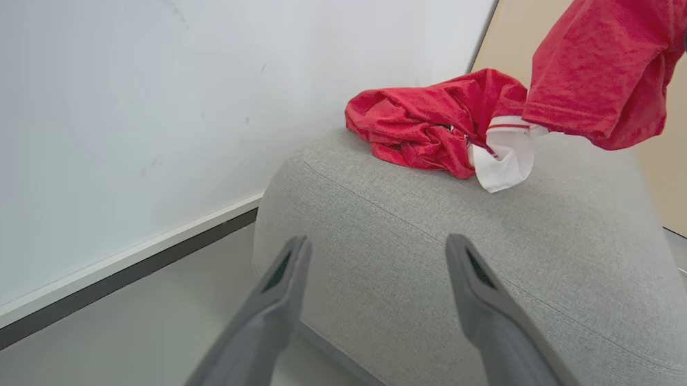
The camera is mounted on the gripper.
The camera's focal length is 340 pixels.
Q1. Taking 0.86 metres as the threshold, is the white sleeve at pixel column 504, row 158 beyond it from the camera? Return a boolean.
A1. false

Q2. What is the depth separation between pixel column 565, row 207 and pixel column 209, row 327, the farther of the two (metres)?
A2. about 0.161 metres

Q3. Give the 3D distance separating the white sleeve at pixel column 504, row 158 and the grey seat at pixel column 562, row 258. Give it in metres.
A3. about 0.131 metres

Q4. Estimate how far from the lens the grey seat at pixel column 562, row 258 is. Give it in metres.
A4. about 0.335 metres

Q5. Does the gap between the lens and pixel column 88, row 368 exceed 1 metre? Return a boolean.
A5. false

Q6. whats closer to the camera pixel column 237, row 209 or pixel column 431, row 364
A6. pixel column 431, row 364

